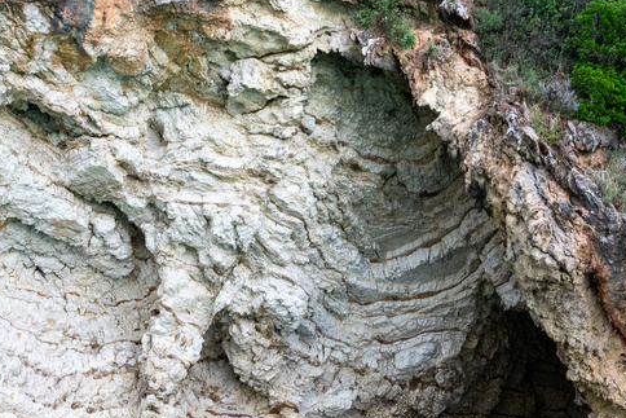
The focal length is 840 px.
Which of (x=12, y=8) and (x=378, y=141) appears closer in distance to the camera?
(x=12, y=8)

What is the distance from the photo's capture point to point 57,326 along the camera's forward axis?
14298 millimetres

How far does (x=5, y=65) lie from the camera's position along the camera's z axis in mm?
13339

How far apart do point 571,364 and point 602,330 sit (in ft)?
2.38

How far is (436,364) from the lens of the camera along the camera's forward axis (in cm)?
1631

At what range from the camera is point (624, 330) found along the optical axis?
43.4 feet

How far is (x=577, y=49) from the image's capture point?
15.0 m

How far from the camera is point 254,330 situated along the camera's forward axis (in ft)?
50.0

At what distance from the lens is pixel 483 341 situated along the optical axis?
1678 cm

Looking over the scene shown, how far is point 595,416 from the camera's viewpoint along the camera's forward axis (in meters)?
13.9

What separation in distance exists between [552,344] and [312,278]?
5.76 metres

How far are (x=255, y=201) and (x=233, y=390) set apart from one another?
12.2ft

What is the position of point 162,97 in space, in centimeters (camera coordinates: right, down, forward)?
(-265, -194, 1475)

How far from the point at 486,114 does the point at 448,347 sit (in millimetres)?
4630

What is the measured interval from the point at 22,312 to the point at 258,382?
14.8 ft

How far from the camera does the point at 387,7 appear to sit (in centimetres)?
1453

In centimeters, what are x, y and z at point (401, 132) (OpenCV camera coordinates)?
(155, -135, 1568)

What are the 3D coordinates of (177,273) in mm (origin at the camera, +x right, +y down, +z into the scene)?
(-2388, 1139, 14716)

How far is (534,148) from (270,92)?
4.38m
